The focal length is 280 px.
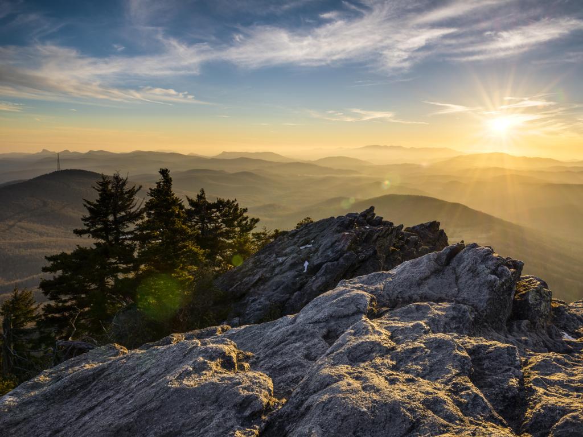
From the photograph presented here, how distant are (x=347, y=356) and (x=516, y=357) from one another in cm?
617

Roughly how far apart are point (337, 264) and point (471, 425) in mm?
20478

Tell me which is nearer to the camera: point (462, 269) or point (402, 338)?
point (402, 338)

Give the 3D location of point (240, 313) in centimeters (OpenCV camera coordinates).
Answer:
(-470, 875, 2614)

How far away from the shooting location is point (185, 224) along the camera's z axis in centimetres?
4131

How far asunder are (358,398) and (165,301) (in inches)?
902

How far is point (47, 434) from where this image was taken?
9352 millimetres

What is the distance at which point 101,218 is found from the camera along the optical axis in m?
34.3

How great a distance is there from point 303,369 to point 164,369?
5352 mm

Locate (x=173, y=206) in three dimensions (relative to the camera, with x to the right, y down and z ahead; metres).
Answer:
(-14.33, -1.48, 34.34)

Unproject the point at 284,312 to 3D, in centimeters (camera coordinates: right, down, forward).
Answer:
(-62, 817, 2470)

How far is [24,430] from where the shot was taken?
383 inches

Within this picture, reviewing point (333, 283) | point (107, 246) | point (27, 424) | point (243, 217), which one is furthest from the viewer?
point (243, 217)

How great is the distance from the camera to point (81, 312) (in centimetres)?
3272

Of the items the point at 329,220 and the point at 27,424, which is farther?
the point at 329,220

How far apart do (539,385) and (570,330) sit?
999 centimetres

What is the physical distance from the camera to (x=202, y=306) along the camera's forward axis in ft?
90.0

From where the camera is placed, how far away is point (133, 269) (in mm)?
34875

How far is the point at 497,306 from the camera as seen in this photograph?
14.5 meters

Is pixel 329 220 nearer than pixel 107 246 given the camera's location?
No

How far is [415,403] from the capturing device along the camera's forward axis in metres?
7.79

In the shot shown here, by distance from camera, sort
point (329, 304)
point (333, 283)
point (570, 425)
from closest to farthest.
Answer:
point (570, 425) → point (329, 304) → point (333, 283)

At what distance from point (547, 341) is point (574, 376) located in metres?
4.76
